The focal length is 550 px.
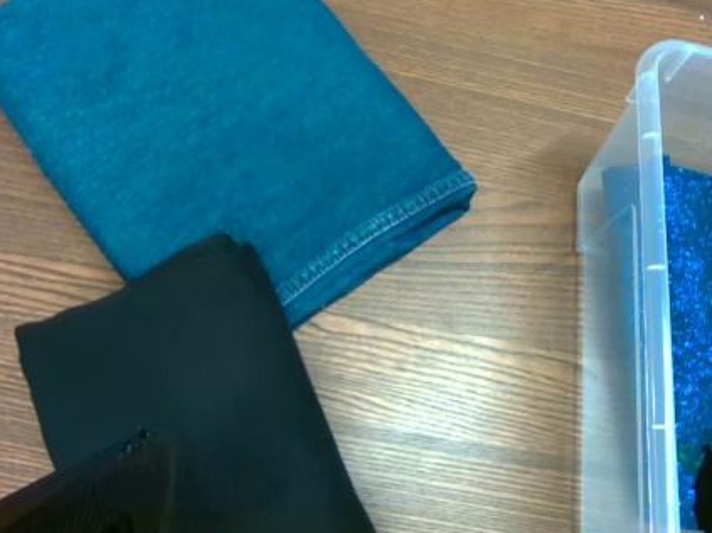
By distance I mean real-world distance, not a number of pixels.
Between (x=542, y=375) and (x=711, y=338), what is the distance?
0.12m

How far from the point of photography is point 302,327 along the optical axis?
1.258 feet

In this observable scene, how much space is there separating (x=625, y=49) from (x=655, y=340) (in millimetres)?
360

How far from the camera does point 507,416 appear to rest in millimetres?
368

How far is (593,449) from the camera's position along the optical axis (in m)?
0.34

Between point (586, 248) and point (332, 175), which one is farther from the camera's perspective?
point (586, 248)

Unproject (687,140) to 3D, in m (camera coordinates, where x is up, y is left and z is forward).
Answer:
(0.093, -0.243, 0.372)

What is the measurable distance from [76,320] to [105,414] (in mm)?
51

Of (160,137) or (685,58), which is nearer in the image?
(685,58)

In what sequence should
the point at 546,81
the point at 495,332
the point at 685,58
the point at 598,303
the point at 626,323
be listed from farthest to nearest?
the point at 546,81
the point at 495,332
the point at 598,303
the point at 685,58
the point at 626,323

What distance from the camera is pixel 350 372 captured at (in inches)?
14.74

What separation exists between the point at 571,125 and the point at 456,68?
0.362 feet

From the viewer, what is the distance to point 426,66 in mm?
462

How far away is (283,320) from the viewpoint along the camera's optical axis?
31.6 centimetres

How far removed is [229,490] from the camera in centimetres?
29.1

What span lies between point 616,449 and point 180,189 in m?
0.31

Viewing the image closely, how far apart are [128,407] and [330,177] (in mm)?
175

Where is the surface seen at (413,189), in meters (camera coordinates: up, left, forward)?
(0.051, -0.038, 0.359)

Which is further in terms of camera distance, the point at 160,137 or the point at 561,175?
the point at 561,175

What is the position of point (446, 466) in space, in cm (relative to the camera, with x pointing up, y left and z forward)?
(-13.3, -6.0, 35.6)

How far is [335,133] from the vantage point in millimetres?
371

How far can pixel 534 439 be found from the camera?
1.193 feet

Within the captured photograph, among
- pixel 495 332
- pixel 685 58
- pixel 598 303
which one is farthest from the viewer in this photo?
pixel 495 332
